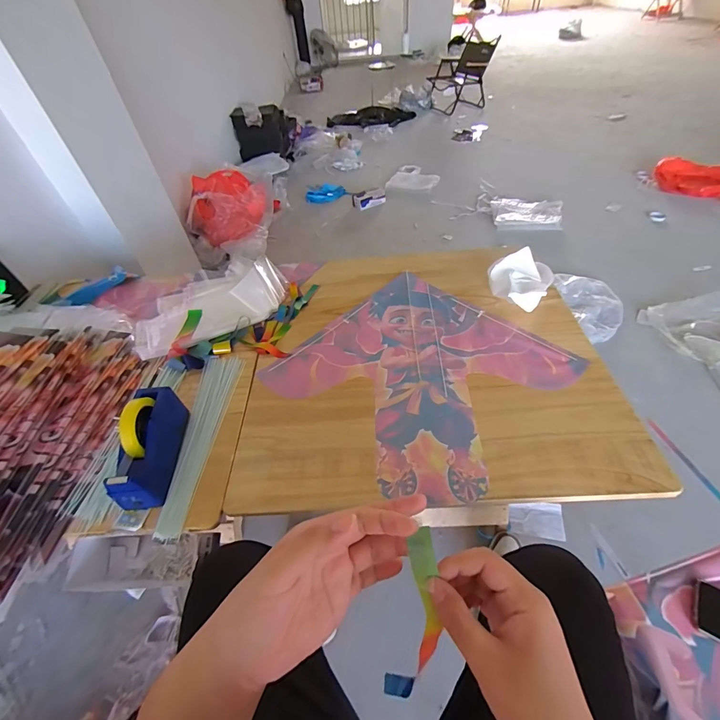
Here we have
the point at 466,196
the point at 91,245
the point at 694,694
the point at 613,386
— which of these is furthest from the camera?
the point at 466,196

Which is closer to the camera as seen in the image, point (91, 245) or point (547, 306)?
point (547, 306)

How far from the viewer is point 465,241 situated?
6.489 feet

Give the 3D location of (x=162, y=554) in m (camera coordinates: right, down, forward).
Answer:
(-0.369, 0.363, 0.666)

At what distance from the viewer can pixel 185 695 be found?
222mm

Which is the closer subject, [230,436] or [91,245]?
[230,436]

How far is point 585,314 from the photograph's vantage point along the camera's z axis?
1451 mm

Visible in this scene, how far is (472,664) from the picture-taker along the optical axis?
243mm

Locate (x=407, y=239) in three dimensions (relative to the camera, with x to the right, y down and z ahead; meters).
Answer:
(0.272, -0.682, 2.023)

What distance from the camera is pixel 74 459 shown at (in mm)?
675

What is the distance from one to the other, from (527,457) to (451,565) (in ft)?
1.371

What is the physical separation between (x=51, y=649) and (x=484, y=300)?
1.409 metres

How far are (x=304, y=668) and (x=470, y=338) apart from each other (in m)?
0.668

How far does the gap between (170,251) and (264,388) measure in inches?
48.88

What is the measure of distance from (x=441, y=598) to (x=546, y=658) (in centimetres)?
7.1

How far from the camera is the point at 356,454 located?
0.669m

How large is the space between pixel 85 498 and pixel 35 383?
250 mm

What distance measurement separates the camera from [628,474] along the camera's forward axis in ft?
1.959

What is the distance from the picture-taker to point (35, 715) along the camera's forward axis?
842 millimetres

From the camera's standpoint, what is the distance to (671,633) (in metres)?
0.529

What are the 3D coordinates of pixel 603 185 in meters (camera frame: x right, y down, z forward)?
(1.451, -1.037, 2.123)

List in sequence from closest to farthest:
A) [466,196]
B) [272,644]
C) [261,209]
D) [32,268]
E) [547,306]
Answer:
[272,644], [547,306], [32,268], [261,209], [466,196]

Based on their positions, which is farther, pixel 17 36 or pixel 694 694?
pixel 17 36
